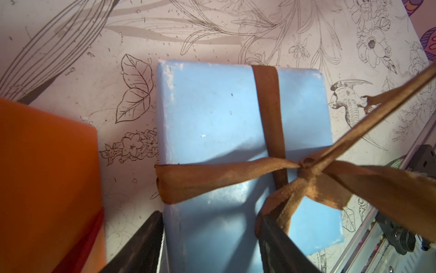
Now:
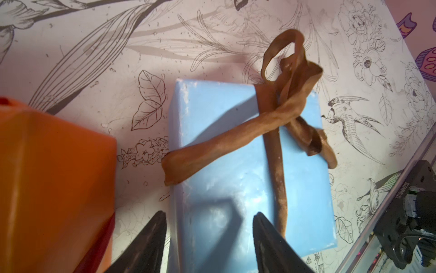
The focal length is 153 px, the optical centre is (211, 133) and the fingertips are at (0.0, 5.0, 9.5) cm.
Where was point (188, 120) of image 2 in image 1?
[173, 110]
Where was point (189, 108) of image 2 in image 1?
[175, 94]
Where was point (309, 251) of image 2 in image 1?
[314, 249]
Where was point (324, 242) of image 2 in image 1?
[330, 239]
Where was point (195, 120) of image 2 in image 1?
[182, 109]
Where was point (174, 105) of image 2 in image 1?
[158, 93]
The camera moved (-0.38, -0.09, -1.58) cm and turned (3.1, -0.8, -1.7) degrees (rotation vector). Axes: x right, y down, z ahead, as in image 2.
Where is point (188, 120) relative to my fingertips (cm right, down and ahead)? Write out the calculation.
Same point in image 1: (173, 110)
Lens distortion: small
Without the rotation = (173, 110) rotated by (-3.1, 0.8, 1.7) degrees = (176, 117)
Disparity in x = 176 - 188 = -12 px
Pixels from centre = 176 - 211 = -35 px
Depth = (focal length * move right - pixels from centre * move ahead) / disparity = (153 * (-0.38) - (-35) * (-1.58)) / (-12) = (-58.14 - 55.3) / (-12) = -113.44 / (-12) = 9.5 cm
Right of the camera = (x - centre x) * depth / focal length = (188 - 211) * 9.5 / 153 = -1.4 cm
Down from the camera = (y - centre y) * depth / focal length = (120 - 133) * 9.5 / 153 = -0.8 cm
Offset = (right, down, depth) - fingertips = (-1.4, -0.8, 9.5) - (0.0, 5.0, 9.5) = (-1.4, -5.8, 0.0) cm
Between the fingers? no
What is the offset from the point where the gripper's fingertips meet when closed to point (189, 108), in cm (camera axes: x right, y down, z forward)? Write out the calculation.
Same point in image 1: (175, 94)
Lens distortion: small
Without the rotation = (175, 94) rotated by (-3.1, 0.8, 1.7) degrees = (179, 102)
Disparity in x = 179 - 189 = -10 px
Pixels from centre = 179 - 211 = -32 px
Depth = (focal length * move right - pixels from centre * move ahead) / disparity = (153 * (-0.38) - (-32) * (-1.58)) / (-10) = (-58.14 - 50.56) / (-10) = -108.7 / (-10) = 10.9 cm
Right of the camera = (x - centre x) * depth / focal length = (189 - 211) * 10.9 / 153 = -1.6 cm
Down from the camera = (y - centre y) * depth / focal length = (108 - 133) * 10.9 / 153 = -1.8 cm
Offset = (right, down, depth) - fingertips = (-1.6, -1.8, 10.9) - (0.0, 5.0, 9.5) = (-1.6, -6.8, 1.4) cm
Between the fingers? no
